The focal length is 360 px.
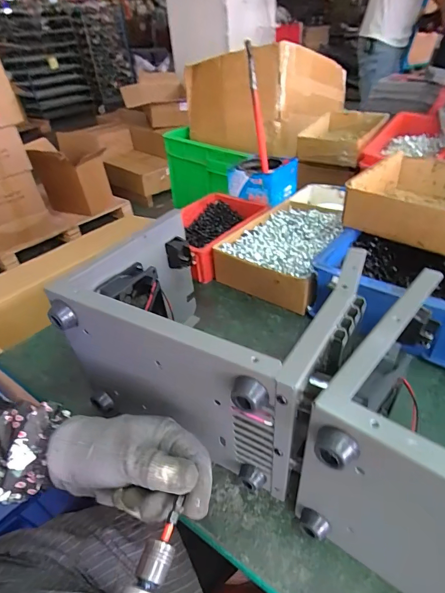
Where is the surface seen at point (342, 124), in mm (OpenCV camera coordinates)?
(278, -379, 914)

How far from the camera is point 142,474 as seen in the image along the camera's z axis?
22.3 cm

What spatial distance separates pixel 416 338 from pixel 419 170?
1.251 ft

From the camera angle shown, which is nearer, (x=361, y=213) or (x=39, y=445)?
(x=39, y=445)

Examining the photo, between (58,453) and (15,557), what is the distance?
228 mm

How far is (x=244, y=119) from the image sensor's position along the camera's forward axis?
3.709ft

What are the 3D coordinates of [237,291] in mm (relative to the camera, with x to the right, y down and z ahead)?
(23, -1, 559)

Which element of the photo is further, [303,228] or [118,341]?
[303,228]

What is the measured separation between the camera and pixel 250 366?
0.220 m

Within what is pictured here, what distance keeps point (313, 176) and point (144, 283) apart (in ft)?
1.951

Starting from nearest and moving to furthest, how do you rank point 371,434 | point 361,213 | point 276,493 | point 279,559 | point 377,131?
point 371,434 < point 279,559 < point 276,493 < point 361,213 < point 377,131

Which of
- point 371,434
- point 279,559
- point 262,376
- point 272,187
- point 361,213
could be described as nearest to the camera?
point 371,434

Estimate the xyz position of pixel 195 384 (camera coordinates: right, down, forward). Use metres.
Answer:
(-0.020, 0.068, 0.265)

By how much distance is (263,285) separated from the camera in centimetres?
52.1

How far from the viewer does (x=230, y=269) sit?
54.9cm

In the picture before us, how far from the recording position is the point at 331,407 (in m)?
0.190

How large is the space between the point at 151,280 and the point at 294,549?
28.4 centimetres

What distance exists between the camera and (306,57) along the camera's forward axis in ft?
3.755

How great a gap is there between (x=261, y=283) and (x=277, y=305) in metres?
0.039

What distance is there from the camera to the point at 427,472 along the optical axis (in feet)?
0.516

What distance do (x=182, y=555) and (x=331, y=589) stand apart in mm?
228

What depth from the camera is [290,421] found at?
0.224m
